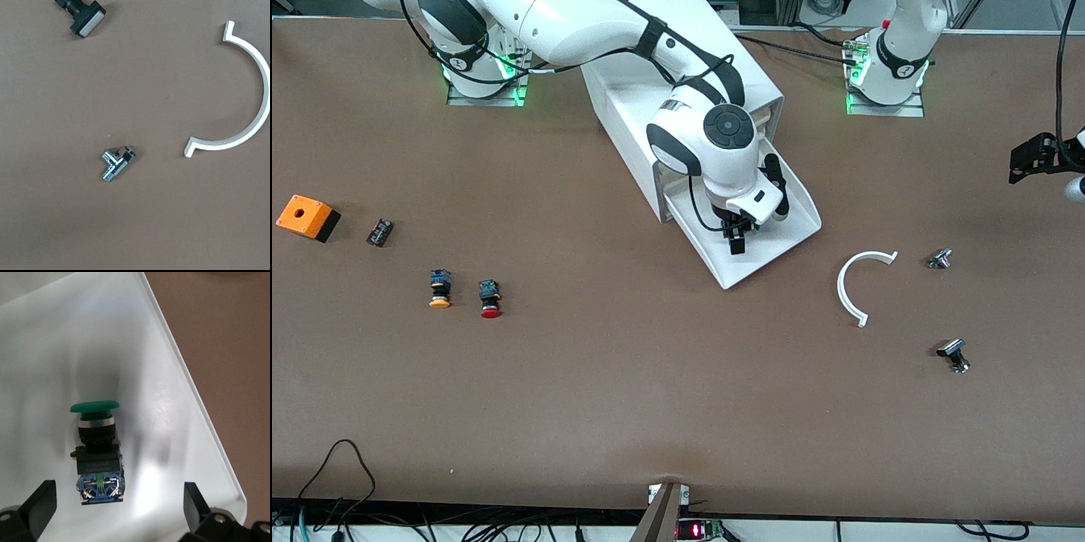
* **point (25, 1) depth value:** 0.533 m
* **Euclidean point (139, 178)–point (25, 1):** 0.295 m
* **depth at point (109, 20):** 0.531 m
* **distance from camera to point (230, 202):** 0.569 m
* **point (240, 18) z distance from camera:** 0.520 m
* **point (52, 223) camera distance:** 0.591 m
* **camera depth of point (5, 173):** 0.581 m
